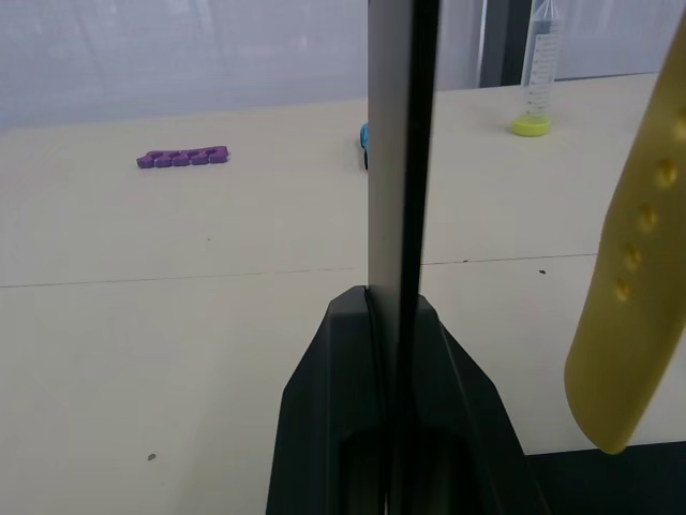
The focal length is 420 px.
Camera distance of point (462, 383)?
About 6.9 centimeters
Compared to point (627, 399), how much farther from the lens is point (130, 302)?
About 17.7 centimeters
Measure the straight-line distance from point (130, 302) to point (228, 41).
About 60.3 centimeters
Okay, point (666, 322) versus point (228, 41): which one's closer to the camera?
Point (666, 322)
